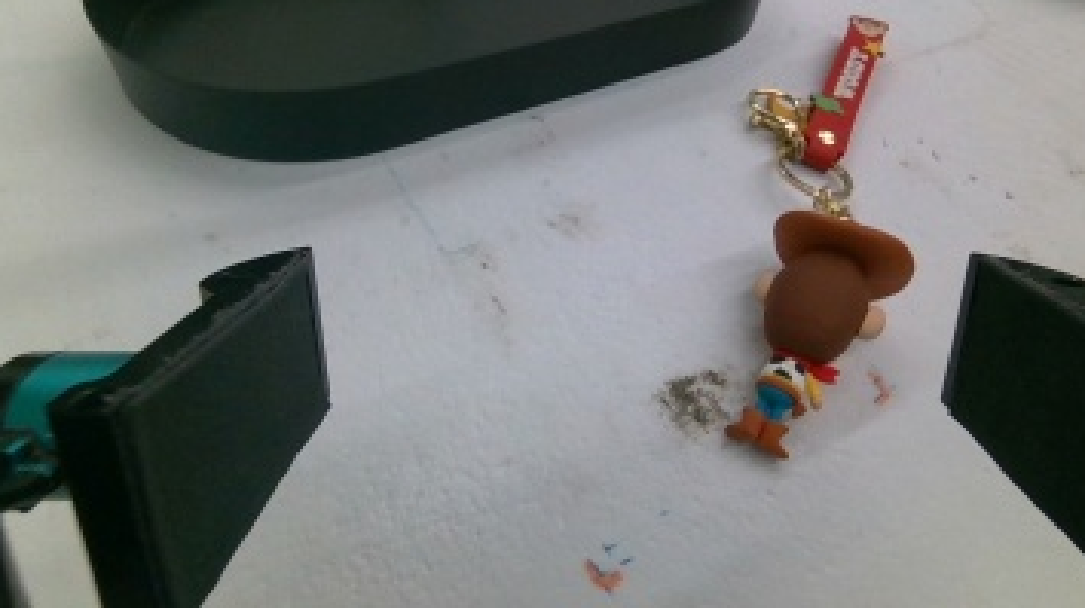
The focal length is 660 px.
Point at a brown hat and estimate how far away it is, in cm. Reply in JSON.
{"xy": [808, 230], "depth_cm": 19.2}
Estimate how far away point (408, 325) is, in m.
0.19
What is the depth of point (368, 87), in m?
0.22
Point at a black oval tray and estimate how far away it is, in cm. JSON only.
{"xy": [337, 19], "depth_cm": 28.4}
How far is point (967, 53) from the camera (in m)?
0.33
